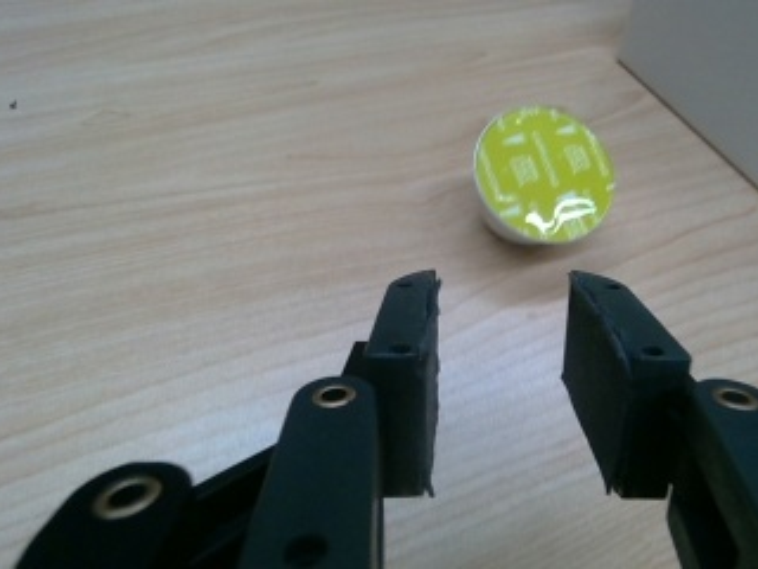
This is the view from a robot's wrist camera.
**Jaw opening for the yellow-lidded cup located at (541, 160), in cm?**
About 5.0 cm

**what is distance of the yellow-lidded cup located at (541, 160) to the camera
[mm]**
About 186 mm

